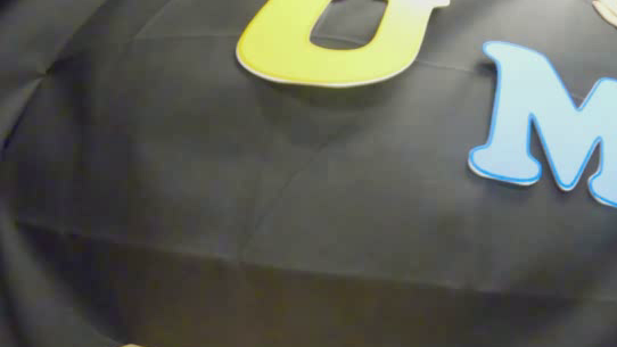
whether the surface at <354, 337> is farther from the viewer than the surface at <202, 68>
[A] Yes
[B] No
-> B
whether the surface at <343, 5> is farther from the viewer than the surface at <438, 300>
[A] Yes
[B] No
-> A
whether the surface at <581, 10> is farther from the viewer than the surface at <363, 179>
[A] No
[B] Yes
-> B
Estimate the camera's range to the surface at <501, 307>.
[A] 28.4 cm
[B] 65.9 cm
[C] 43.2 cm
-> C
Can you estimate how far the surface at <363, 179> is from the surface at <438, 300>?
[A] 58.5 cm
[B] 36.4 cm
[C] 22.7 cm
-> C
